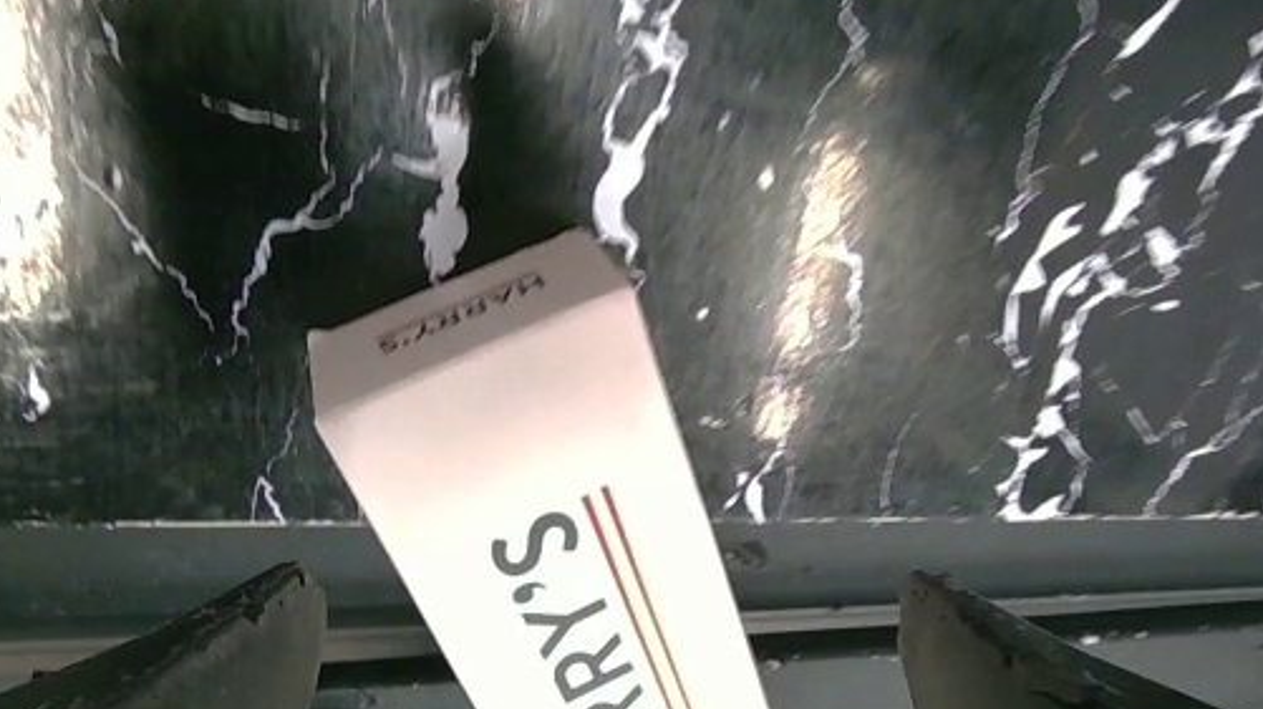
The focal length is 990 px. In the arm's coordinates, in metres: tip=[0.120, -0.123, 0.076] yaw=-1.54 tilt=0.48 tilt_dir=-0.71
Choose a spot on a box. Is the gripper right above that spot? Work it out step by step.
Box: pixel (492, 407)
Going straight down, the gripper lands at: (559, 488)
Offset right in the image ≈ -0.010 m
Offset up in the image ≈ 0.017 m
Image right, in the arm's axes = (cos(yaw), sin(yaw)) = (cos(-1.54), sin(-1.54)) = (0.031, -1.000)
Image up, in the arm's axes = (-sin(yaw), cos(yaw)) = (1.000, 0.031)
Move = offset right · image right + offset up · image up = -0.010 · (0.031, -1.000) + 0.017 · (1.000, 0.031) = (0.017, 0.011) m
Goal = tip + move = (0.120, -0.123) + (0.017, 0.011) = (0.137, -0.112) m
Distance to move = √(0.017² + 0.011²) = 0.02025 m
Lined up (within 0.02 m)? 0.02025 ≥ 0.02, so no
